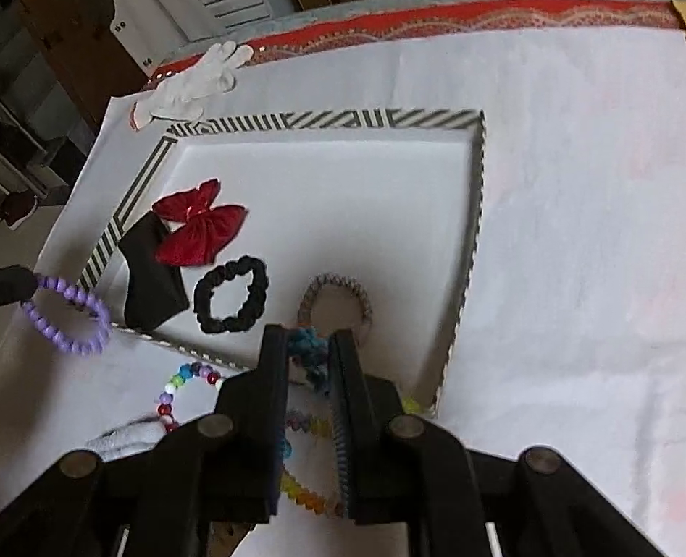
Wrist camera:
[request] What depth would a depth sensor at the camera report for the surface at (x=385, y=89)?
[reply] I'd estimate 16.2 inches.
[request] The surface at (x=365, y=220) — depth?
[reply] Its depth is about 13.3 inches.
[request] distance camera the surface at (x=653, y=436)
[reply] That's 8.1 inches.
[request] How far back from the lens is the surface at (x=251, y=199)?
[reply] It's 15.2 inches away.
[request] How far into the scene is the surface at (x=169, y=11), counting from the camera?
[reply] The surface at (x=169, y=11) sits about 33.6 inches away.
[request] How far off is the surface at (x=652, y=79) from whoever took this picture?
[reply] The camera is 12.5 inches from the surface at (x=652, y=79).
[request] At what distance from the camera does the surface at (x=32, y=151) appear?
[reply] The surface at (x=32, y=151) sits about 75.6 inches away.
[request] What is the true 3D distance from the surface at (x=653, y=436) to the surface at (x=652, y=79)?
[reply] Approximately 12.6 inches.
